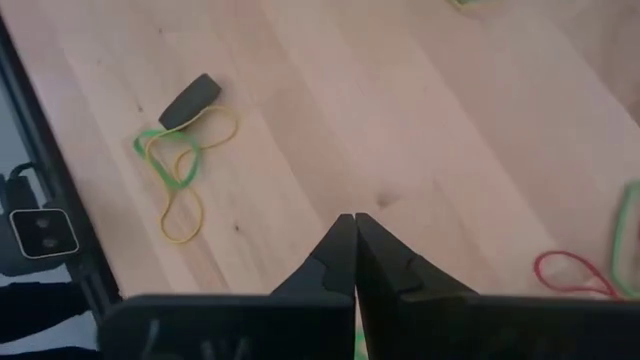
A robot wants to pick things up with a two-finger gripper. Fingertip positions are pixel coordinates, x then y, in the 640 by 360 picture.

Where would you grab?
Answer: [[168, 146], [218, 70]]

